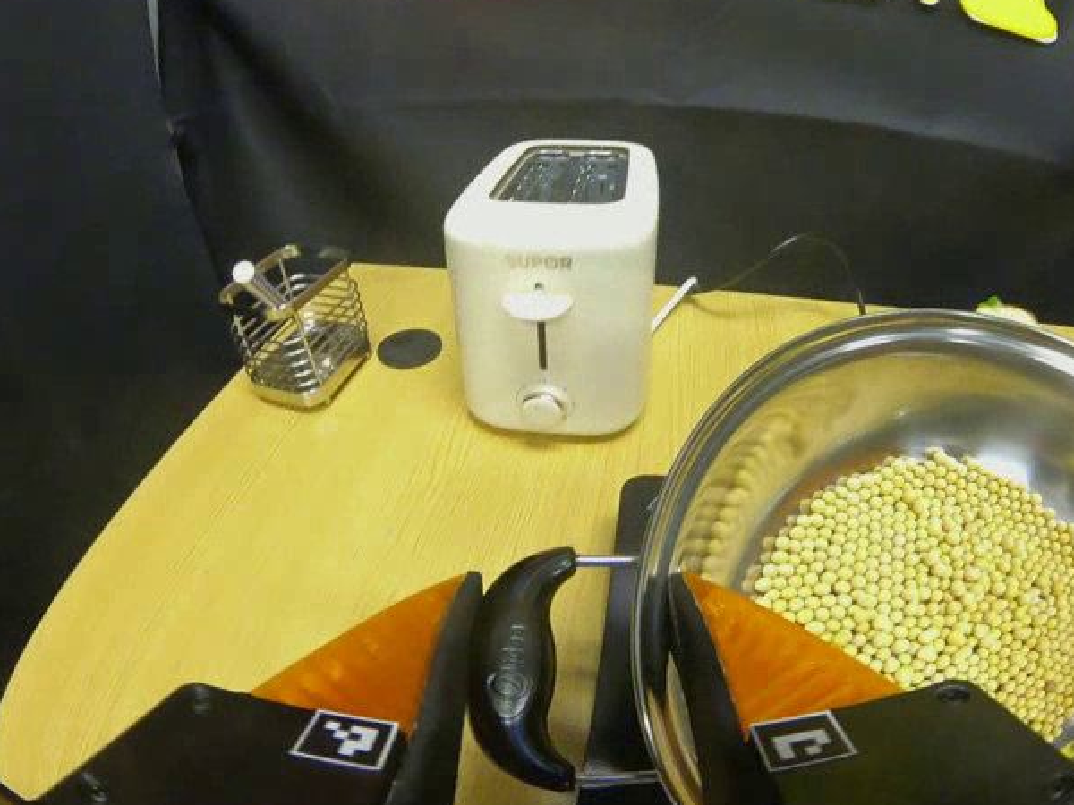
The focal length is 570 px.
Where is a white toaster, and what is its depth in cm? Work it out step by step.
Pixel: (550, 278)
Edges: (451, 289), (656, 289)
Span in the image = 656 - 451 = 205 px
Real span ≈ 11.3 cm
Depth = focal length · real span / span in the image = 570 · 11.3 / 205 = 31.4 cm
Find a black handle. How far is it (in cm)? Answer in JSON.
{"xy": [519, 668], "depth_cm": 9.9}
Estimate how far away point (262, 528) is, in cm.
27.5
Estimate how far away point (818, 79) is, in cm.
50.9
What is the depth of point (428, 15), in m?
0.47
